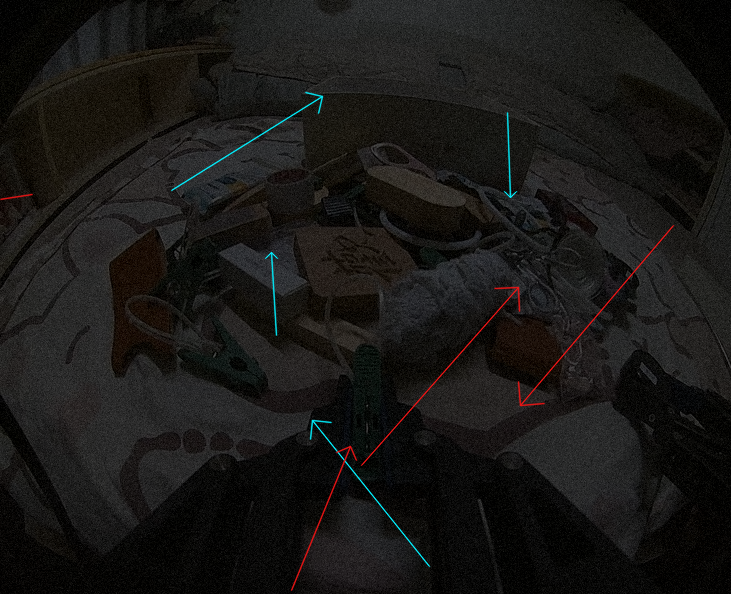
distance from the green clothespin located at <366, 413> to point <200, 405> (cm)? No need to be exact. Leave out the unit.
8
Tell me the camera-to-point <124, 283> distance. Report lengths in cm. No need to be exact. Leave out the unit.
13
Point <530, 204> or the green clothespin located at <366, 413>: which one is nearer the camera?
green clothespin located at <366, 413>
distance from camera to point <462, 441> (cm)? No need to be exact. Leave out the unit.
11
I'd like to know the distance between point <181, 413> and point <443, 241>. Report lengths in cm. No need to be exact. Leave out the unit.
19
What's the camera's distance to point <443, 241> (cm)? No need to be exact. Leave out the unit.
19
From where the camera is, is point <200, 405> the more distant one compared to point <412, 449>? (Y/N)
Y
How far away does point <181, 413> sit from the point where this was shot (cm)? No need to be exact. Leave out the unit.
11
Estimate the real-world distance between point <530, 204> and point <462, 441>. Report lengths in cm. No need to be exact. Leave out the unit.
28
